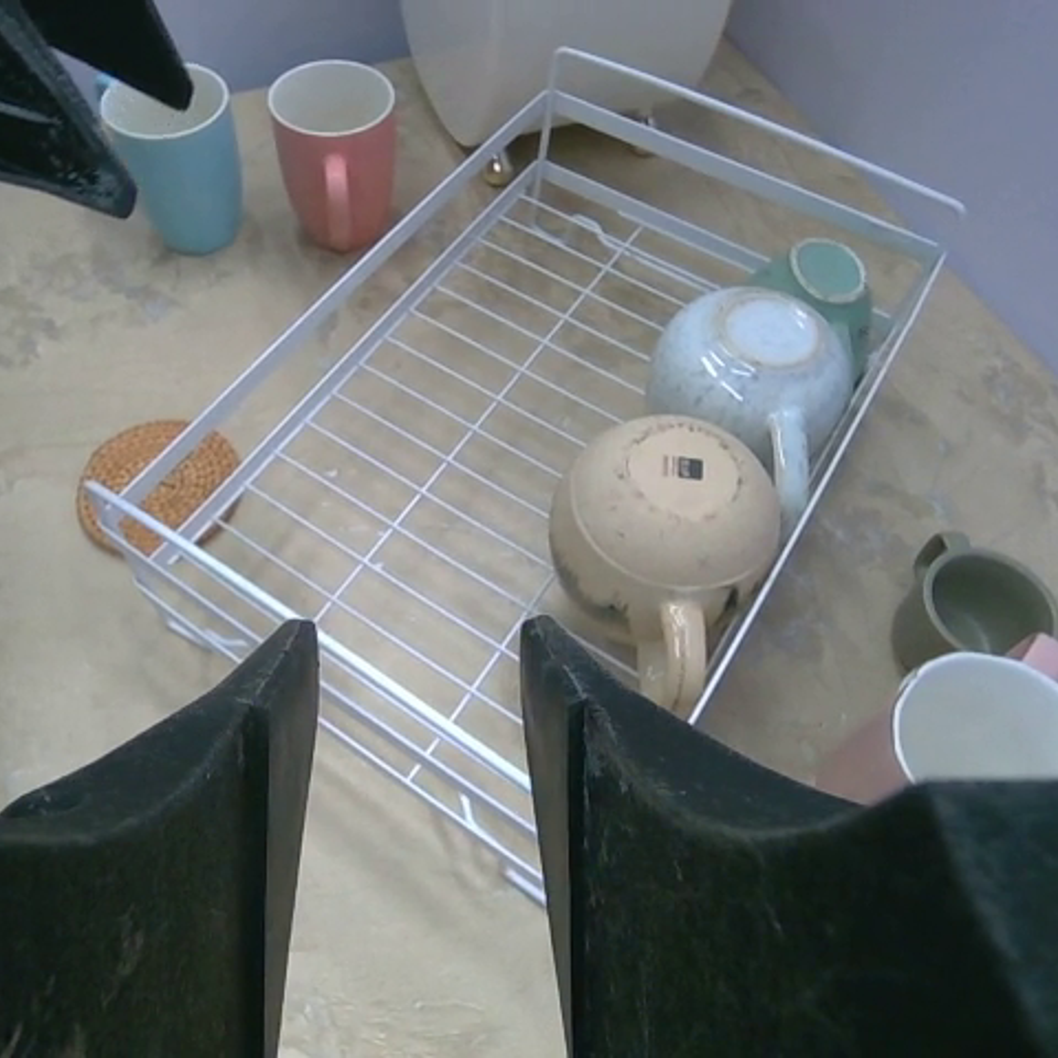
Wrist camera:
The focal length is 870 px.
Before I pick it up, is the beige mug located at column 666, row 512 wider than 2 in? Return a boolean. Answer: true
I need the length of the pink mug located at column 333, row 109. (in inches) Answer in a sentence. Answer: The overall length of the pink mug located at column 333, row 109 works out to 4.9 in.
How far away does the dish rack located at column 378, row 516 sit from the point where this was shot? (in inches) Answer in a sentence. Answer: The distance between the lens and the dish rack located at column 378, row 516 is 20.2 in.
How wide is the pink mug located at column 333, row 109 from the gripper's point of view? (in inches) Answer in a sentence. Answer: Side to side, the width of the pink mug located at column 333, row 109 is about 3.0 in.
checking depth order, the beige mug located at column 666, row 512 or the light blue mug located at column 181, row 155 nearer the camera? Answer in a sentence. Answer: Looking at the beige mug located at column 666, row 512 and the light blue mug located at column 181, row 155, the camera sits closer to the beige mug.
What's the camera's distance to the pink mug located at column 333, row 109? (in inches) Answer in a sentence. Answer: The pink mug located at column 333, row 109 appears at a camera distance of 23.5 in.
